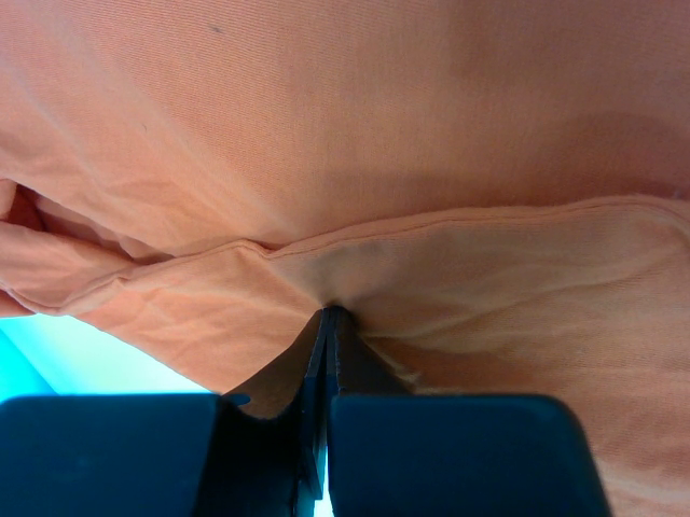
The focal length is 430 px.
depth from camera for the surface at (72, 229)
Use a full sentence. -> The surface at (72, 229) appears at a camera distance of 20.7 cm.
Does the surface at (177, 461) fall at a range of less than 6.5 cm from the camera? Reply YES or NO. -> YES
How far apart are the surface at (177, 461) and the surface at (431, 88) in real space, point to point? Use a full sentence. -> The segment joining the surface at (177, 461) and the surface at (431, 88) has a length of 8.5 cm.
